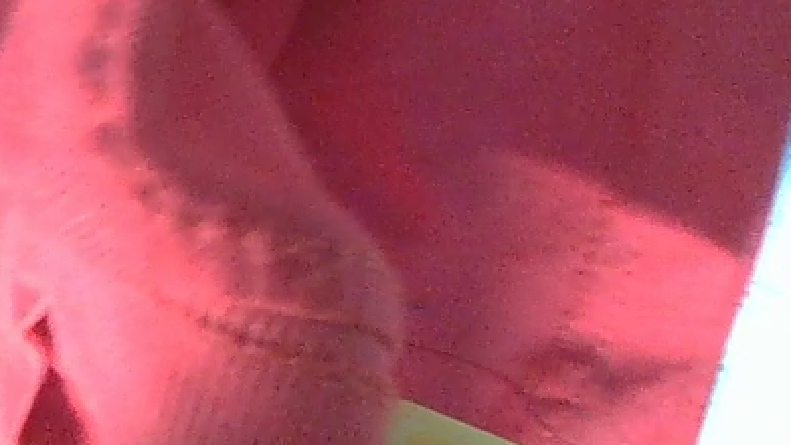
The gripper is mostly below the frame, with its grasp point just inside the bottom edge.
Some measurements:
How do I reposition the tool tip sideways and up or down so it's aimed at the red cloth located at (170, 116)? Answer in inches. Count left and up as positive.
+0.9, +1.4
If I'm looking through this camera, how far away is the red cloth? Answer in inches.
3.6
